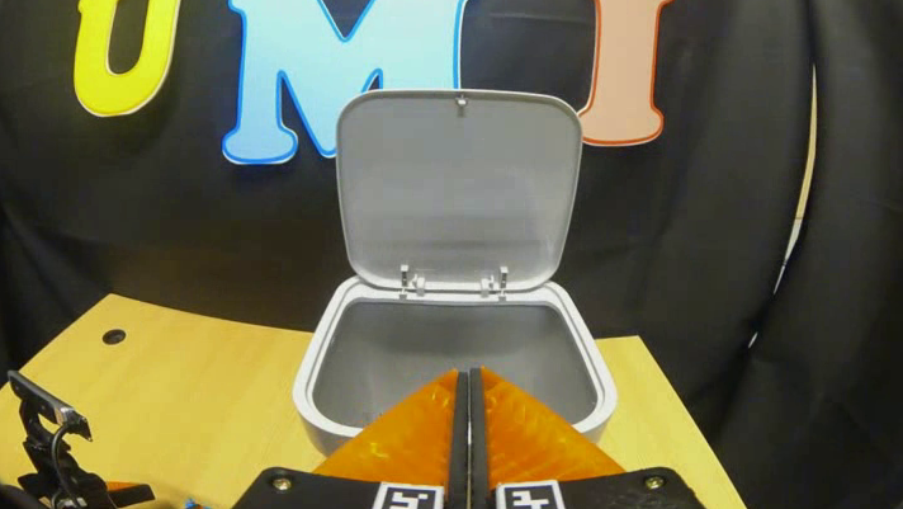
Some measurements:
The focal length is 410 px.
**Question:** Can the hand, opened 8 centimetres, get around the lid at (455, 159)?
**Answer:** No.

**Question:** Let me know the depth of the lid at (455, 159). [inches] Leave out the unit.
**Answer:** 12.5

